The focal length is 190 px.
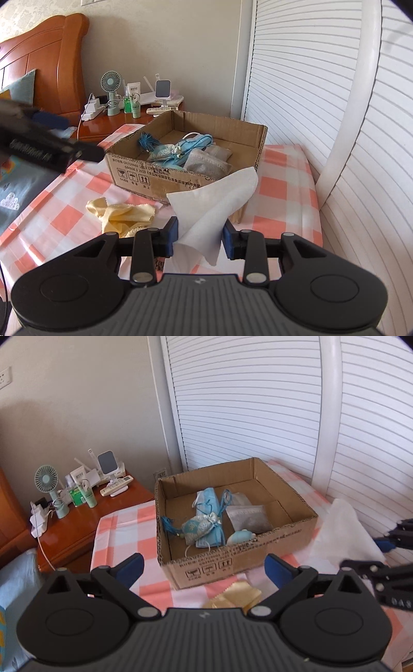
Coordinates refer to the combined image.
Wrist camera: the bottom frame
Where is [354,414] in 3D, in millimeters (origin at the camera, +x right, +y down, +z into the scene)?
(329, -208, 287)

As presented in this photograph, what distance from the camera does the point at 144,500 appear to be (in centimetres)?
61.1

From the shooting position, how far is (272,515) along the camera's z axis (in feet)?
1.221

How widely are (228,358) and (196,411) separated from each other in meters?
0.314

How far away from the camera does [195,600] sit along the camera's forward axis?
0.909ft

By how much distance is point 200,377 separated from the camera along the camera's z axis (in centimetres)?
64.0

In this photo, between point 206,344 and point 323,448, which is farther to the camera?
point 206,344

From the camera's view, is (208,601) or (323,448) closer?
(208,601)

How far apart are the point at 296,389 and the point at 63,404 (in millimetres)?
886

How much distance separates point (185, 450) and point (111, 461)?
1.537 ft

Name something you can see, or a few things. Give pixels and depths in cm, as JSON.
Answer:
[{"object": "tassel", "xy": [198, 528], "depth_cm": 33.6}, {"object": "blue face mask", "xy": [207, 501], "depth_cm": 40.2}, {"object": "small fan", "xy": [49, 479], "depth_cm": 53.5}, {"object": "wooden nightstand", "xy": [75, 525], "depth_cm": 55.3}, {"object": "cardboard box", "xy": [299, 535], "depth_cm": 28.1}]

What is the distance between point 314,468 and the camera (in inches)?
17.42

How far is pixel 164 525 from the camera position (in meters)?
0.339

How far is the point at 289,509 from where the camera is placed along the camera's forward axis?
0.356 metres

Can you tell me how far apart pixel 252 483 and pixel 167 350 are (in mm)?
779

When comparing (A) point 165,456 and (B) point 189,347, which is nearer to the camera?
(B) point 189,347

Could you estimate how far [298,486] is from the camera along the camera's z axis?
466 millimetres

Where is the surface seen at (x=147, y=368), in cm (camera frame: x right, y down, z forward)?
(-28.1, -69.9, 73.0)
